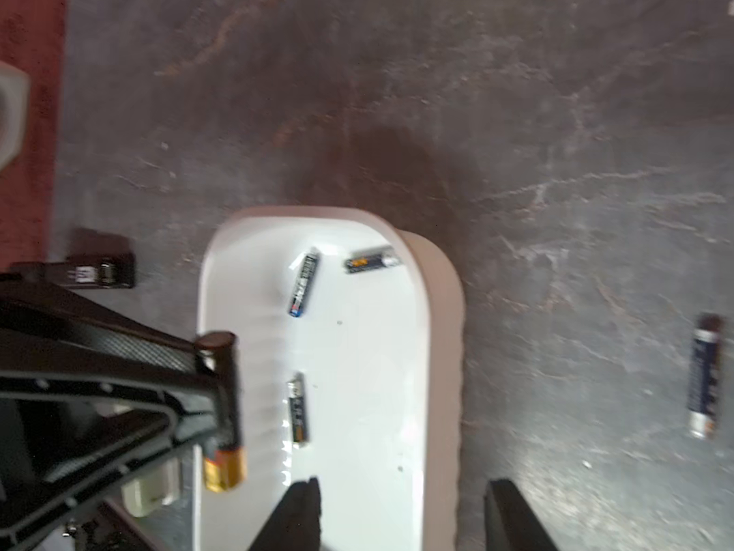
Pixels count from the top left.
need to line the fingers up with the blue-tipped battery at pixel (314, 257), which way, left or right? Left.
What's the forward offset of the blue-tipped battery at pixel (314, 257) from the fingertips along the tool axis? 21.5 cm.
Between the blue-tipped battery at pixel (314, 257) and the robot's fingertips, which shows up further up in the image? The blue-tipped battery at pixel (314, 257).
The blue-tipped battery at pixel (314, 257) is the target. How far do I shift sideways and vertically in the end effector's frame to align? 5.7 cm to the left, 5.8 cm down.
